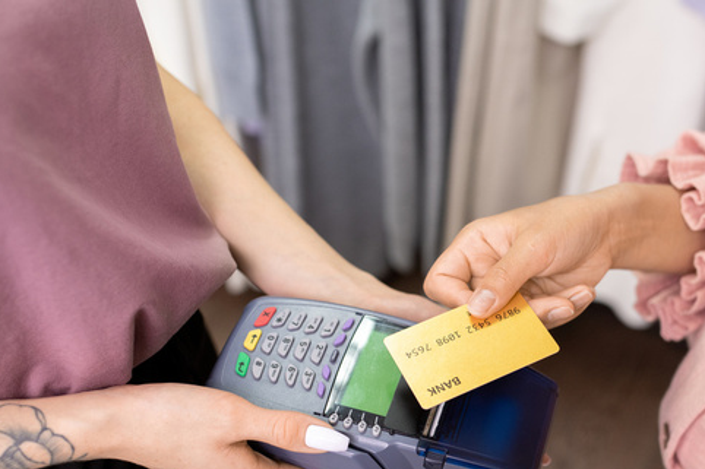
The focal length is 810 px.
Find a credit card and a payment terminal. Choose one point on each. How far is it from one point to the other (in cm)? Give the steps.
Credit card: pixel (468, 349), depth ≈ 44.6 cm
Payment terminal: pixel (386, 408), depth ≈ 46.1 cm
Difference across the image ≈ 5.7 cm
Depth difference = 46.1 - 44.6 = 1.5 cm
Total distance = sqrt(difference across the image^2 + depth difference^2) = sqrt(5.7^2 + 1.5^2) = 5.9 cm
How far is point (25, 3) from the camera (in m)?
0.382
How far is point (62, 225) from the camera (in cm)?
39.3
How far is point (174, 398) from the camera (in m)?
0.447
